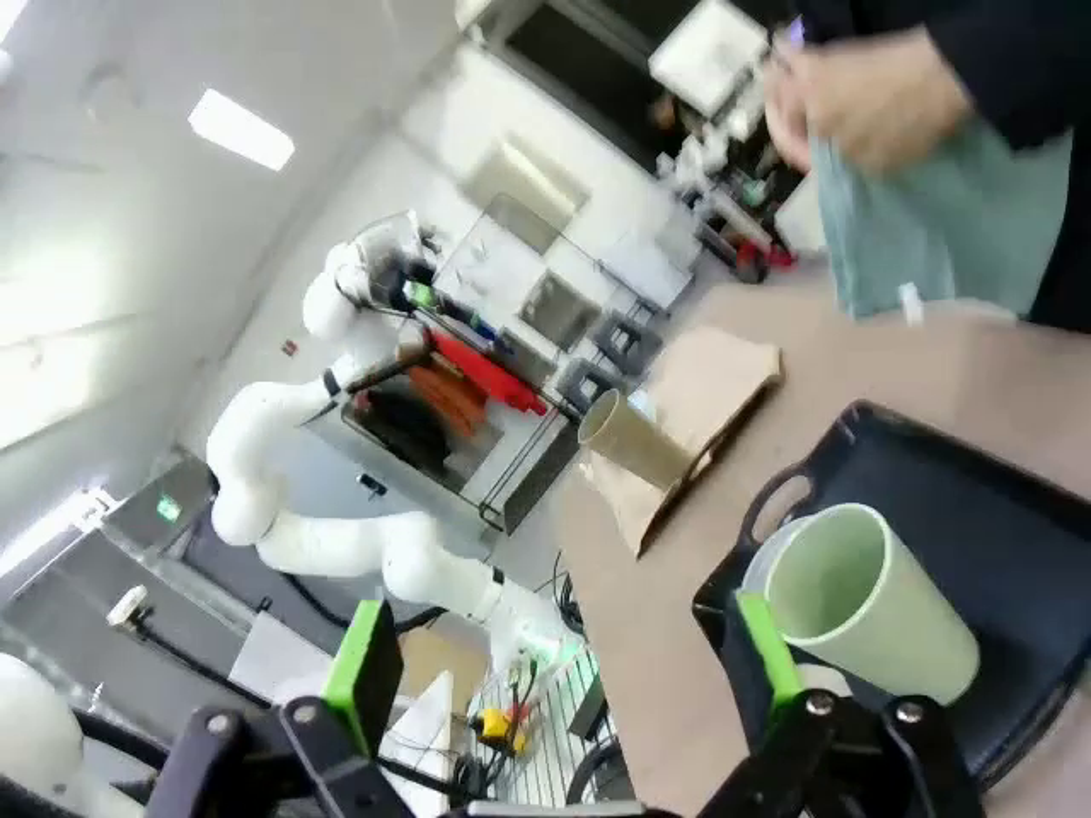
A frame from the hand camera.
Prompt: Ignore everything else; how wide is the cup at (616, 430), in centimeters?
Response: Something like 7.3 centimeters.

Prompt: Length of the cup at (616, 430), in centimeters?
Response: Probably 15.6 centimeters.

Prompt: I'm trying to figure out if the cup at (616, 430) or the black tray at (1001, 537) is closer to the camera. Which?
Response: Should be the black tray.

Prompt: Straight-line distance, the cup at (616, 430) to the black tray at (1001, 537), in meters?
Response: About 0.501 meters apart.

